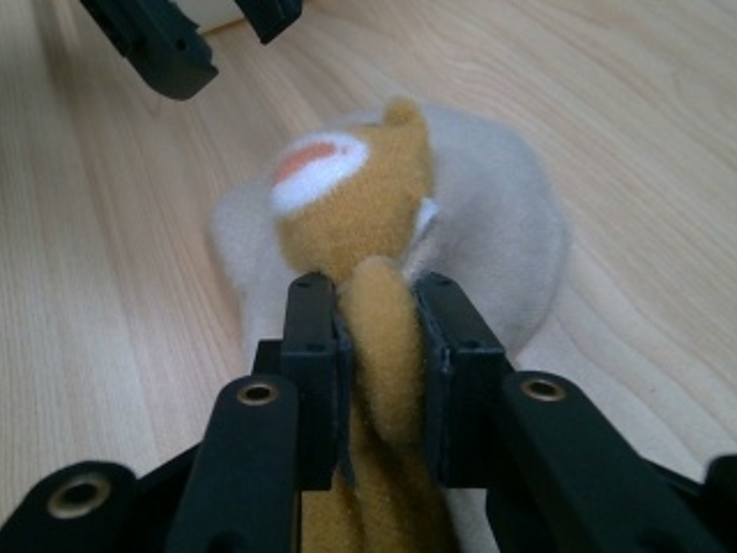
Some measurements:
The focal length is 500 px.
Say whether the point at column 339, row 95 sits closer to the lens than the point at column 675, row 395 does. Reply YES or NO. NO
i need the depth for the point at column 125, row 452 Estimated at 164 millimeters.
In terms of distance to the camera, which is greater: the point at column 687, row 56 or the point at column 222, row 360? The point at column 687, row 56 is further.
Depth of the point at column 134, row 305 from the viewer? It's roughly 194 millimeters from the lens.
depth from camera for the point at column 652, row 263 Looks like 196 millimeters.
